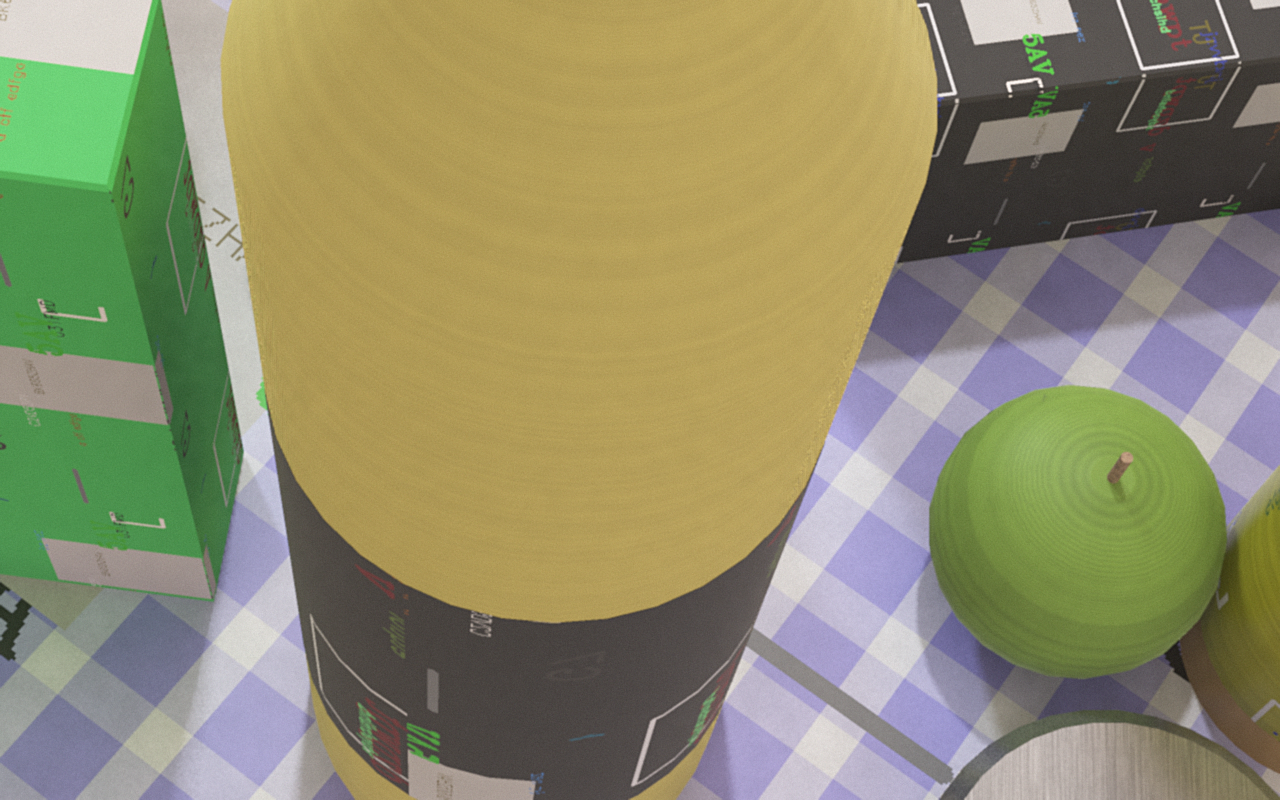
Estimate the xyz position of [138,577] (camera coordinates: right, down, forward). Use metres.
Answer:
(-0.107, 0.038, 0.474)

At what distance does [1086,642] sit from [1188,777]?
1.31 inches

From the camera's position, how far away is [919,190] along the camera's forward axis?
0.885 feet

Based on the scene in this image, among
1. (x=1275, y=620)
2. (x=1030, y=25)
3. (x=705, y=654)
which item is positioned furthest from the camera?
(x=1030, y=25)

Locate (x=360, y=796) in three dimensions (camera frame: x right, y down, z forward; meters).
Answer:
(-0.058, 0.082, 0.461)

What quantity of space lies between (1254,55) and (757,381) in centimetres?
25.7

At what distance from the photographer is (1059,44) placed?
0.479m

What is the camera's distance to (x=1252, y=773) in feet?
1.487

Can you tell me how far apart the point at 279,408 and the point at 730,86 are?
10.6 cm

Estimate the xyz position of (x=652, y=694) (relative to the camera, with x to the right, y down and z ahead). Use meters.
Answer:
(0.002, 0.049, 0.370)

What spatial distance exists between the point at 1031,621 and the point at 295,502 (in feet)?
0.578

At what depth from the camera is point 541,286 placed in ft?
0.809

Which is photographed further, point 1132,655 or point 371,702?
point 1132,655

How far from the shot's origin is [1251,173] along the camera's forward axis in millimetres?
529

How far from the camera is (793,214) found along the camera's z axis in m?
0.250

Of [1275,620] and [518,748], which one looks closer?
[518,748]

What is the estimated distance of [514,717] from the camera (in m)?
0.367

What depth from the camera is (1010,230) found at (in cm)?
53.0

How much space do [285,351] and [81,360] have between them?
0.340 ft

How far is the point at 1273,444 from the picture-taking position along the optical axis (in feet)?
1.715

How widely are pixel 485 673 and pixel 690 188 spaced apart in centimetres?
12.9

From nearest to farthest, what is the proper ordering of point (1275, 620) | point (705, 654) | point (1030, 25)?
1. point (705, 654)
2. point (1275, 620)
3. point (1030, 25)

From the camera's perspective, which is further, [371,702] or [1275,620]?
[1275,620]
